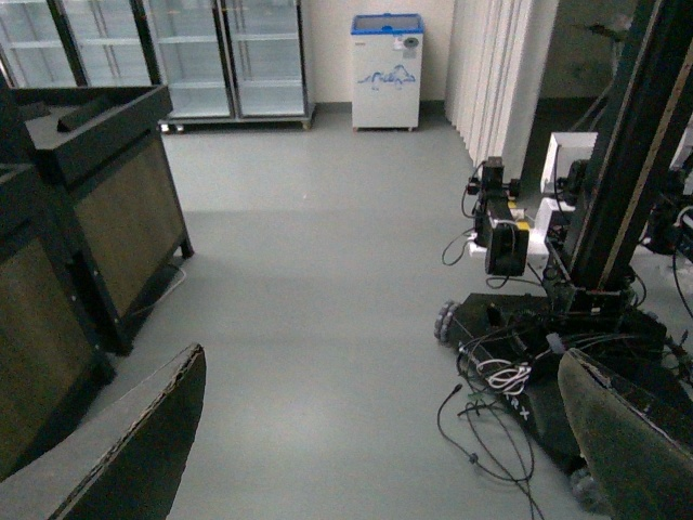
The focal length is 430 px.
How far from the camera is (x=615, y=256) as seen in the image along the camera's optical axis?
920 mm

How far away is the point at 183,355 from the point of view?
92 millimetres

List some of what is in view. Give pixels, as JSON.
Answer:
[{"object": "small white freezer", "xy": [387, 70]}]

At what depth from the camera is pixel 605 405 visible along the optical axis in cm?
8.4

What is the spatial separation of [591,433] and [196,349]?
86 millimetres

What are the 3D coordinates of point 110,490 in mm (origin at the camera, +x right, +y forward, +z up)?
(-37, 67, -35)

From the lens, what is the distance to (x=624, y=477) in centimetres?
8.1

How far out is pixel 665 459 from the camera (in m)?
0.071

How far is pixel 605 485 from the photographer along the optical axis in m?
0.086

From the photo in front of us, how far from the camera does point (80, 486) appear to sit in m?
0.061

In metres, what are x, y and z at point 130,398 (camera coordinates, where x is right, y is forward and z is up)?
(-0.040, 0.079, -0.024)

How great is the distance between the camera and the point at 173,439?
0.276ft

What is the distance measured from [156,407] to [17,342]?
3.710 feet
